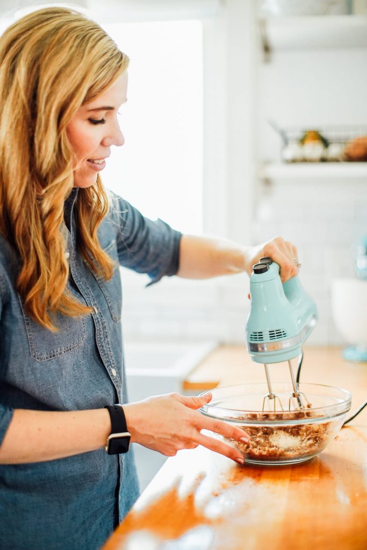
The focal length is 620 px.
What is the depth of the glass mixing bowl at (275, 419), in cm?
111.1
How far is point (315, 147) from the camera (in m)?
2.242
